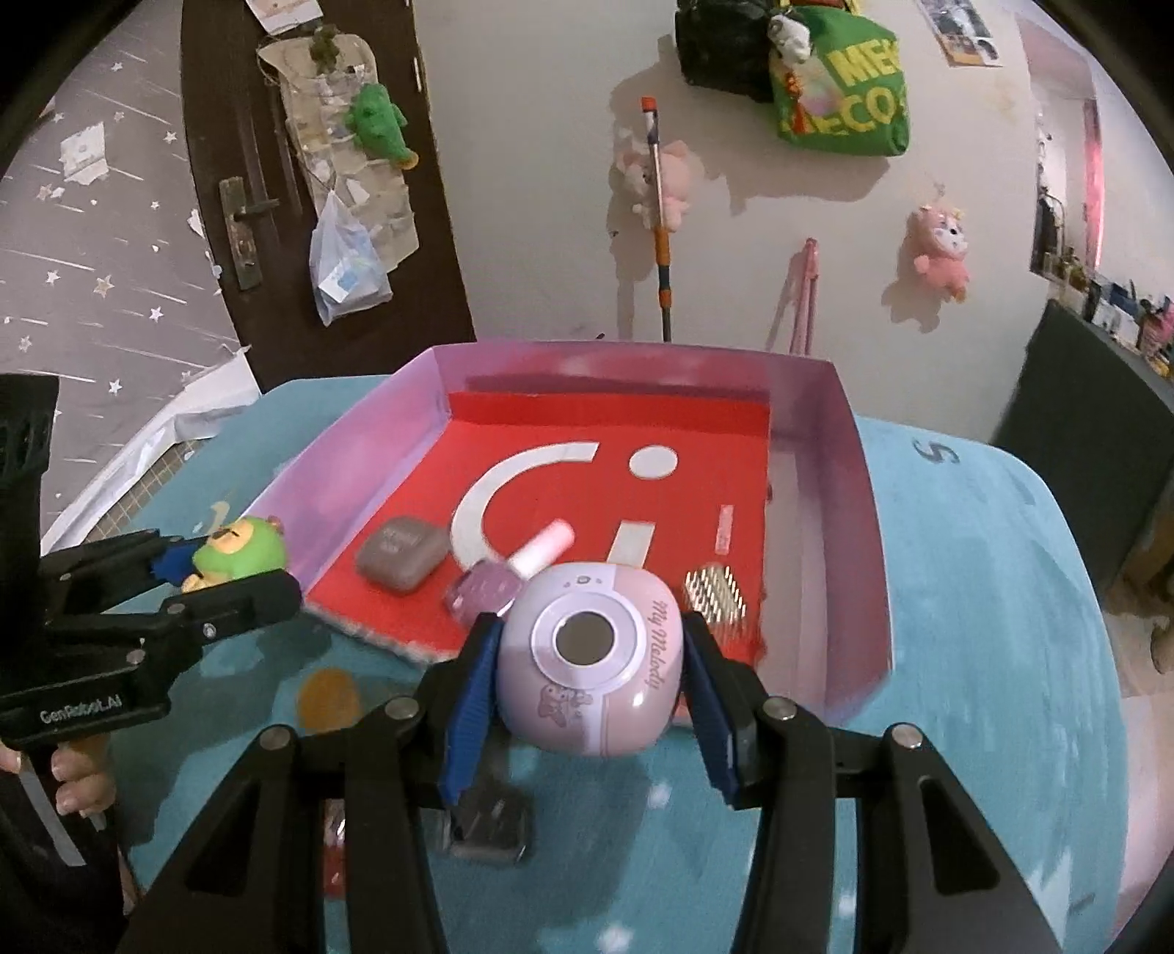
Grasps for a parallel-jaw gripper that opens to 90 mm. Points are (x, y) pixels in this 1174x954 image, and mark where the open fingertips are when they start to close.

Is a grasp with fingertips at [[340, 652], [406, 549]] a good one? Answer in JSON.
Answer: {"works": false, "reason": "finger_hits_object"}

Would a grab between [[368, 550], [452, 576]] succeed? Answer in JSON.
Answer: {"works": true}

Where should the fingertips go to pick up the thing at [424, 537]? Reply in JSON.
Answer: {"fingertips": [[368, 616], [438, 514]]}

